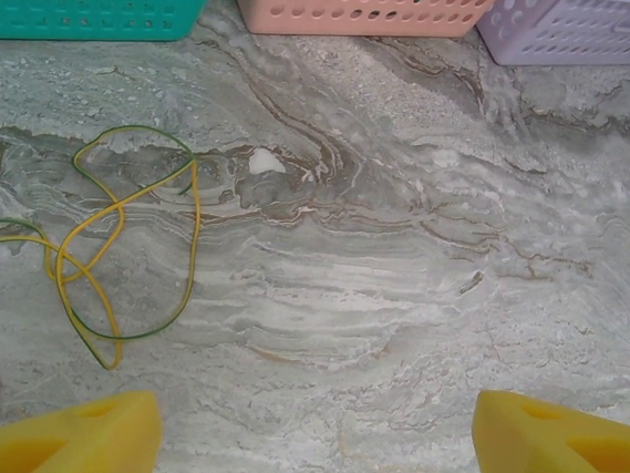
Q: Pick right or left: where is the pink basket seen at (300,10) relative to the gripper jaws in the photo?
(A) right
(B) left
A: B
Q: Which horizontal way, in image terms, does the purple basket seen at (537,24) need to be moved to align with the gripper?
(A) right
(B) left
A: B
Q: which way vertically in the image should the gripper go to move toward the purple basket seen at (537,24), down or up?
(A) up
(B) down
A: A
